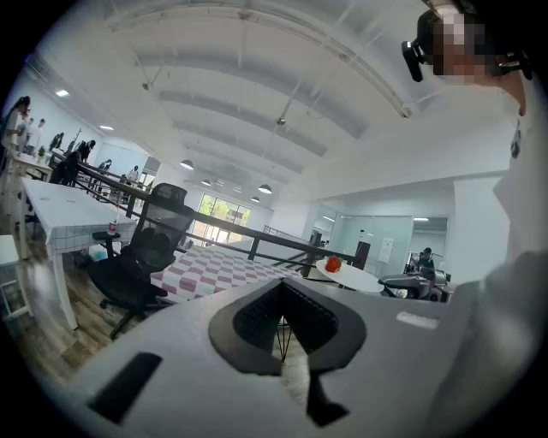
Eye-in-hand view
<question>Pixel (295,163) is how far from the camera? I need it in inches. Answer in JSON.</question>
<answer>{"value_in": 194.1}</answer>
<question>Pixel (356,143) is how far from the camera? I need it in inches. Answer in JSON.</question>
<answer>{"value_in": 111.9}</answer>
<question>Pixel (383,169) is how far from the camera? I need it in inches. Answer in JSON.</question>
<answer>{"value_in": 81.2}</answer>
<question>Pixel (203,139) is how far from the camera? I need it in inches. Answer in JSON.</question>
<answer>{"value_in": 171.7}</answer>
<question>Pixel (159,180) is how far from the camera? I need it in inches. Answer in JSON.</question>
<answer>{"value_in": 187.0}</answer>
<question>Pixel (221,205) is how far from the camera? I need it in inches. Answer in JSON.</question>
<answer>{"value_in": 261.5}</answer>
